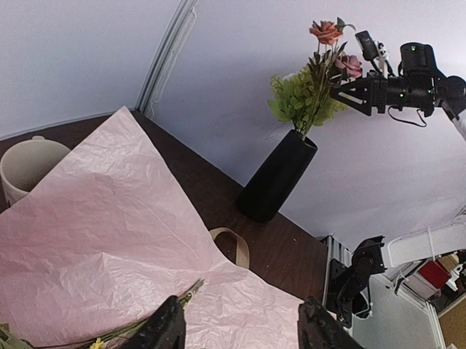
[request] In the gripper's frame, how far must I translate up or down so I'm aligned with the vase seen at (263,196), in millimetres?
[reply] Down 156 millimetres.
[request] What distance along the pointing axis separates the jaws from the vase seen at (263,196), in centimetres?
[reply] 39.7 centimetres.
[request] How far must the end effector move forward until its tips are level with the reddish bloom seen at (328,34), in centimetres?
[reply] 35.5 centimetres.
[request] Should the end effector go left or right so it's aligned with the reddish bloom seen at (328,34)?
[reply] Right.
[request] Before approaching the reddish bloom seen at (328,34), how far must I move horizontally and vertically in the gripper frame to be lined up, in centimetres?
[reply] Right 14.6 centimetres, then up 17.1 centimetres.
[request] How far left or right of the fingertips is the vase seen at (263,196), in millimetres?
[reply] Right 46 millimetres.
